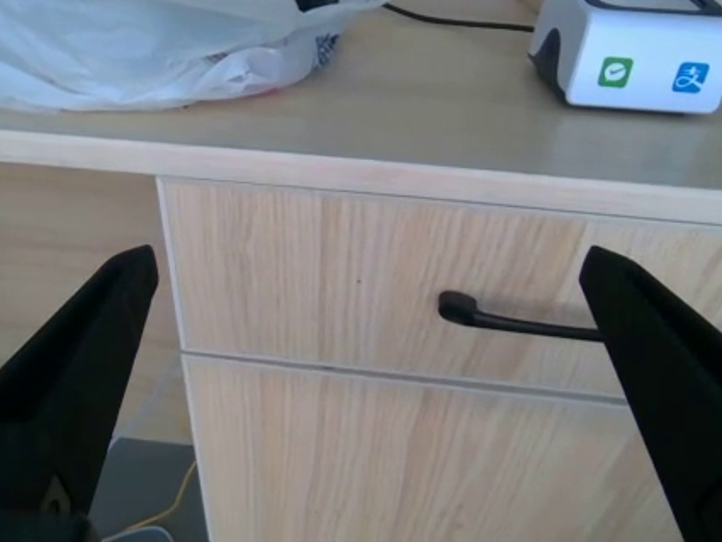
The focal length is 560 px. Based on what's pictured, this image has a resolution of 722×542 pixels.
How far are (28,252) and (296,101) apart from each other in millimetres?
786

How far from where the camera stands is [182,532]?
102.6cm

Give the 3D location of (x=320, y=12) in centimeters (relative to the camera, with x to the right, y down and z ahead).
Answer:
(-2.6, -15.8, 34.1)

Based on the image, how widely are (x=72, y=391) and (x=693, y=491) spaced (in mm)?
101

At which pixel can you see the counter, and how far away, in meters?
(350,140), 0.294 meters

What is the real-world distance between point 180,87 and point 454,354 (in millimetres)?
231

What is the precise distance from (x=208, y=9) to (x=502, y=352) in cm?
26.4

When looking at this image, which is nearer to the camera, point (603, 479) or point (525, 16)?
point (603, 479)

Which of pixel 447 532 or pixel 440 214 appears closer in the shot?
pixel 440 214

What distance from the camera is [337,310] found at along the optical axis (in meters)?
0.35

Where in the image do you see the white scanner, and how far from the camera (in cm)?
[639, 46], 33.5 cm

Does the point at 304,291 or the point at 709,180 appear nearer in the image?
the point at 709,180

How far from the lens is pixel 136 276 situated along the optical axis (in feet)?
0.38

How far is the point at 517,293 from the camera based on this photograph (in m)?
0.33

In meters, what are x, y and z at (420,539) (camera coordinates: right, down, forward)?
(0.052, 0.242, 0.497)

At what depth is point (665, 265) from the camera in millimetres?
313

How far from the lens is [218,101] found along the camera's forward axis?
0.33 metres

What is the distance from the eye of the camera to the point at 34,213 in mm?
858

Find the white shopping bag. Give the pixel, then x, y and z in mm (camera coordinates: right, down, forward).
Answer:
(111,46), at (-127, -114, 276)

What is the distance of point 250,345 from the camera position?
374 millimetres
